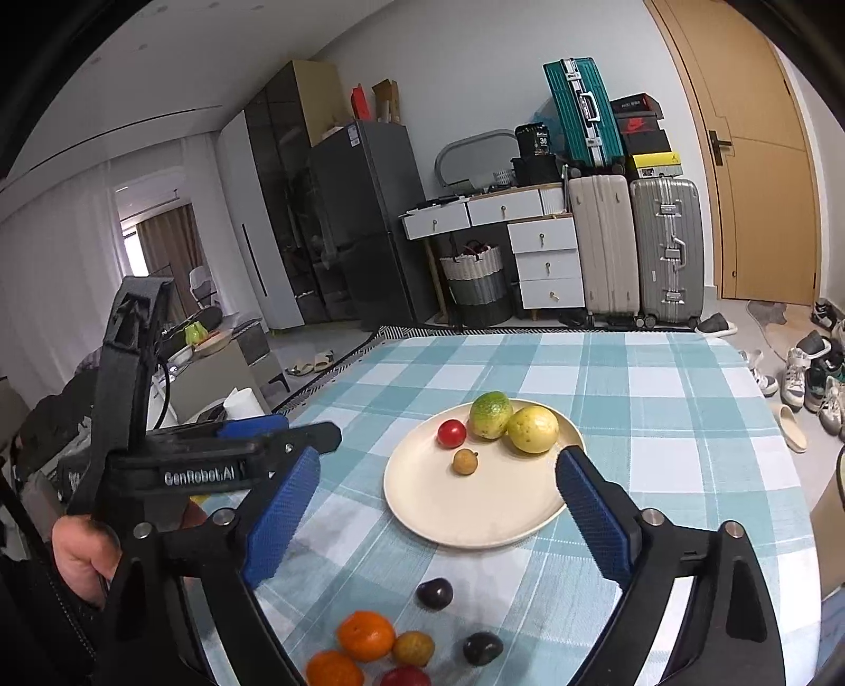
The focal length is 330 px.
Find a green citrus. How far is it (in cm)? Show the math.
Position in the image: (491, 415)
Edge pixels: (480, 437), (500, 391)
Apparent span = √((500 − 480)² + (437 − 391)²) = 50 px
Actual span ≈ 5.4 cm
Distance = focal length × actual span / apparent span = 330 × 5.4 / 50 = 35.6 cm
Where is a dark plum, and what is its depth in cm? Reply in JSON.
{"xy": [434, 593], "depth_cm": 18.9}
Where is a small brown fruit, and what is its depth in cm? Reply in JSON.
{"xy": [466, 461], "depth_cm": 30.4}
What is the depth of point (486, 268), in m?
1.729
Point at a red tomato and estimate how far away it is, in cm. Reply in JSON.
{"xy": [451, 432], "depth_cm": 34.7}
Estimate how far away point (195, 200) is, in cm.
229.7
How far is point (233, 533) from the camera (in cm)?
6.5
